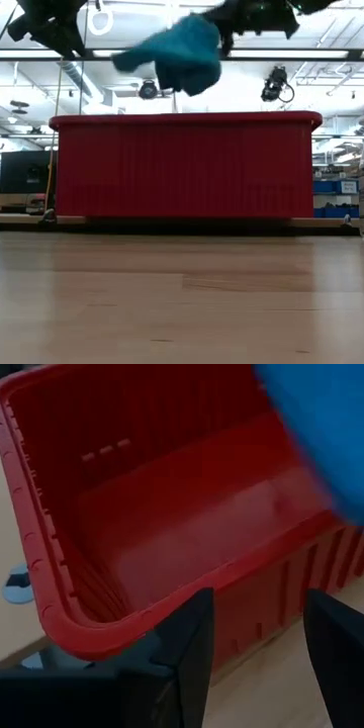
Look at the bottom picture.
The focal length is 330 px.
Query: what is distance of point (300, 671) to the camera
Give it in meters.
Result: 0.391 meters
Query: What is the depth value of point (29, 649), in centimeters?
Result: 46.4 centimeters
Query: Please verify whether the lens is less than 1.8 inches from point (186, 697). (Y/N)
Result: N
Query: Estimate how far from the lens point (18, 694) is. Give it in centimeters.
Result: 3.9 centimeters
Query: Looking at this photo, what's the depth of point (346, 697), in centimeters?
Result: 7.1 centimeters
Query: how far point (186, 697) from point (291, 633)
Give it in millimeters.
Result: 395 millimeters
